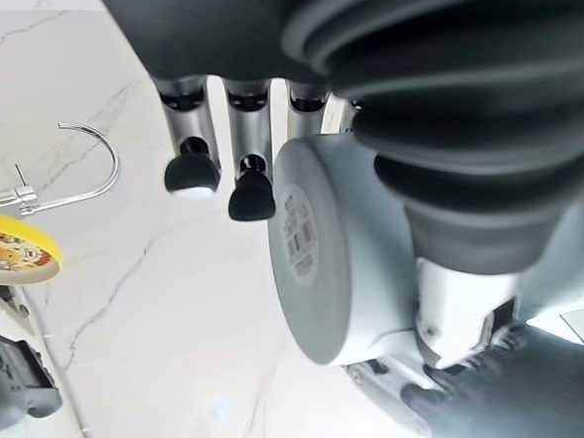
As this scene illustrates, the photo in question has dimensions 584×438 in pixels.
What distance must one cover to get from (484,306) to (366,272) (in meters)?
0.039

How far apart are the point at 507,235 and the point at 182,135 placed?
126 millimetres

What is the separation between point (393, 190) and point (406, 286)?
0.189ft

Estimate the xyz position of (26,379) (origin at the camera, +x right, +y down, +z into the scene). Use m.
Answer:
(-0.252, 0.153, 0.299)

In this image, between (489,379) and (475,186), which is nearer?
(475,186)

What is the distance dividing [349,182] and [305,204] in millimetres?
27

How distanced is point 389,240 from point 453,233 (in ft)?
0.160

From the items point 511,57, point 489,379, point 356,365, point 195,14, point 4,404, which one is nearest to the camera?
point 511,57

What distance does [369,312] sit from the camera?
0.118 meters

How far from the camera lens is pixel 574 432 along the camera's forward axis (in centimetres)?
8.8

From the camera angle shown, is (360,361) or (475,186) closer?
(475,186)

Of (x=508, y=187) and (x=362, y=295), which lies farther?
(x=362, y=295)

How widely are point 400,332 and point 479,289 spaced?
0.046 meters

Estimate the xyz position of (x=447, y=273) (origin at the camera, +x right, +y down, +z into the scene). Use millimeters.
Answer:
(43, 15, 85)

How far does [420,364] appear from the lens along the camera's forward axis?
13.1 centimetres

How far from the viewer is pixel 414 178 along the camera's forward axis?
0.069m

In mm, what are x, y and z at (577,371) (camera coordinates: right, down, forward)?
(95, 51, 97)

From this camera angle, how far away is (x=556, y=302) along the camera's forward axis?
11.9 centimetres

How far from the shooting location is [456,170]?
0.057 metres

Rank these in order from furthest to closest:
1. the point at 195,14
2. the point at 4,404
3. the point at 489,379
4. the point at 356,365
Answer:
the point at 4,404 > the point at 356,365 > the point at 489,379 > the point at 195,14

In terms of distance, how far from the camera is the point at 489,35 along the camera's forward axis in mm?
43

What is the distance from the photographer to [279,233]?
177 millimetres

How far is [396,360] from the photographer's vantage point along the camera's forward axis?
5.33 inches
